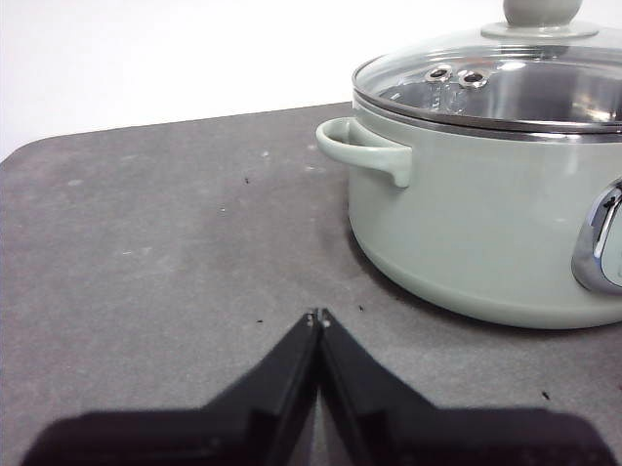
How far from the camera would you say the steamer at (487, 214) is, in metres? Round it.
0.23 m
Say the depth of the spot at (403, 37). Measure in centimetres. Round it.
76 cm
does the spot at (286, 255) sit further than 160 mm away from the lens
yes
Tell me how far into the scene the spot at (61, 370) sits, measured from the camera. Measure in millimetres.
290 mm
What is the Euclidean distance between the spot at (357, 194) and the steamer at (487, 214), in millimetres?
102 mm
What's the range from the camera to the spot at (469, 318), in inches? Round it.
12 in
